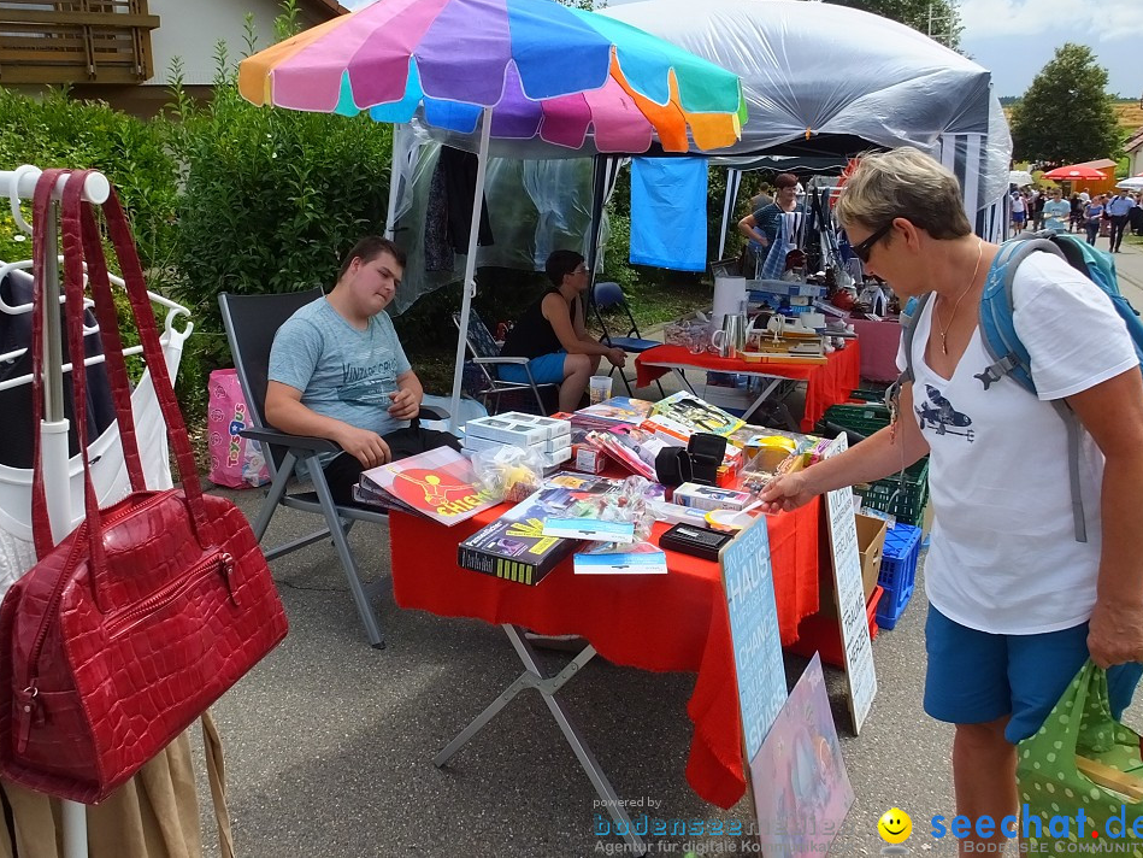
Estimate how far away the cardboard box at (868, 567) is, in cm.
299.6
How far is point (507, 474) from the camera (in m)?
2.291
